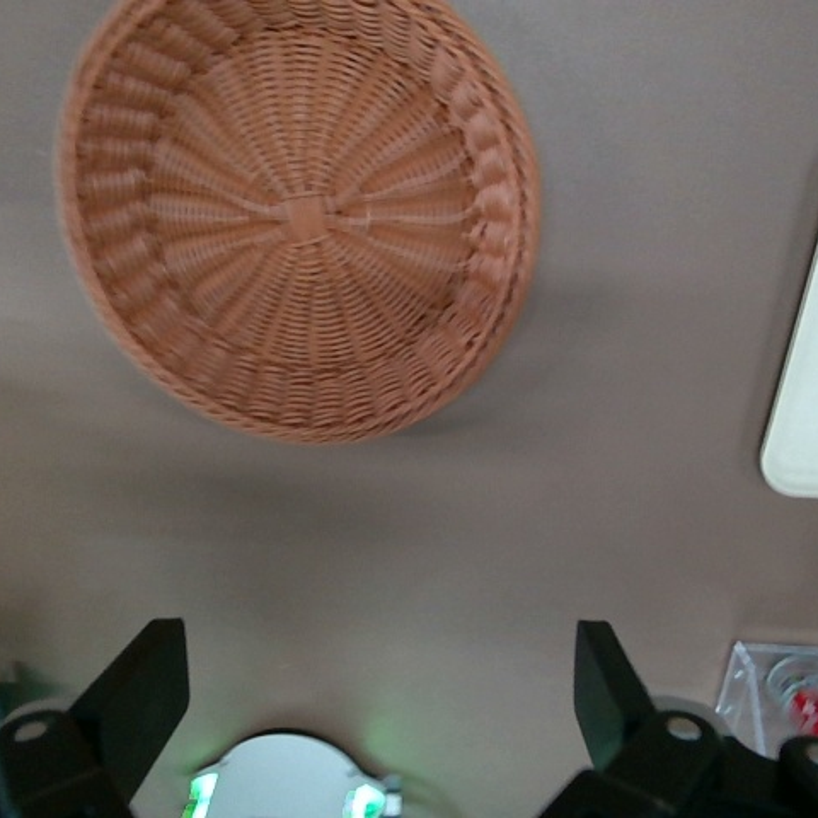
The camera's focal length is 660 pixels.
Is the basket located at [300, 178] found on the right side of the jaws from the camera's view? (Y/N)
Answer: N.
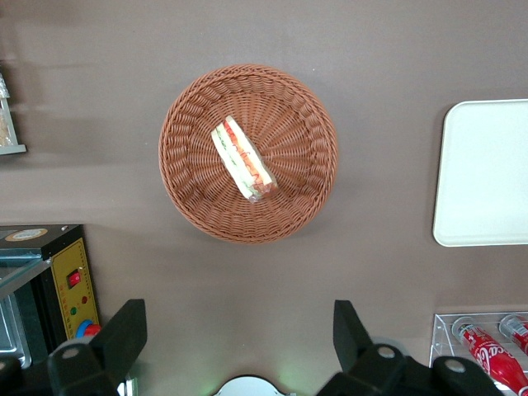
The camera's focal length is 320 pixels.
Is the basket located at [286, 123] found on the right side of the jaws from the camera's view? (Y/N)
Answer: Y.
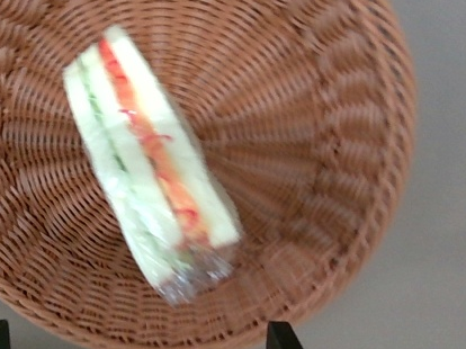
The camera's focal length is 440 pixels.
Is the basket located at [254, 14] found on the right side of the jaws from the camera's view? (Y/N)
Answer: Y.
